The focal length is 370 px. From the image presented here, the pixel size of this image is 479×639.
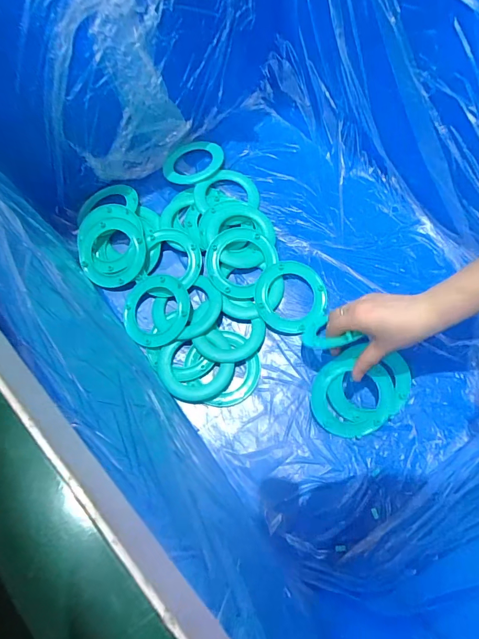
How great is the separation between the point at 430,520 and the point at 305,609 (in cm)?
15.8

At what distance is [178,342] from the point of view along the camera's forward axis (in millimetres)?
528

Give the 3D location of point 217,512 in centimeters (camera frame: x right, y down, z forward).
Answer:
(-2.7, 23.3, 45.1)

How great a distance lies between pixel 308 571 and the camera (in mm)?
407

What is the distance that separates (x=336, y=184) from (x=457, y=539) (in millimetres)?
516

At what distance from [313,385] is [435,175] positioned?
358 millimetres

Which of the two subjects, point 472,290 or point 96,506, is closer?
point 96,506

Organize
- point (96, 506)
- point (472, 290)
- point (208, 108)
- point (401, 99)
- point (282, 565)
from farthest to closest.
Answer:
point (208, 108) → point (401, 99) → point (282, 565) → point (472, 290) → point (96, 506)

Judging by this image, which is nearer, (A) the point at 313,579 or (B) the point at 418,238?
(A) the point at 313,579

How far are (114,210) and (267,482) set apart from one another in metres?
0.455

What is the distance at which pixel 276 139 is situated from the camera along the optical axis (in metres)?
0.658

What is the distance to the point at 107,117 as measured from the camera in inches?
21.11

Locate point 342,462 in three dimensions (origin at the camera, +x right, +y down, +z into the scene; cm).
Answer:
(13.3, 18.4, 48.1)

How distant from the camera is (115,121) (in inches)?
21.55

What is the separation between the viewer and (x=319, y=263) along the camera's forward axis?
572 millimetres

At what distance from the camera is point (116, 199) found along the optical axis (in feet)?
2.048

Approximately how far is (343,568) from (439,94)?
576 mm

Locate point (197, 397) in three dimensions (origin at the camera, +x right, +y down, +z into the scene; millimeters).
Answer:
(-57, 107, 510)

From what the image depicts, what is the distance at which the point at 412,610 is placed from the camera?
290mm

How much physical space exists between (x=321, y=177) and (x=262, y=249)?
182mm

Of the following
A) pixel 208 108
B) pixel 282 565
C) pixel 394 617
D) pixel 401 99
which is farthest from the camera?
pixel 208 108

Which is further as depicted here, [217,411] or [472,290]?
[217,411]

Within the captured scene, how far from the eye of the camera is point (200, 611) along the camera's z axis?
8.6cm
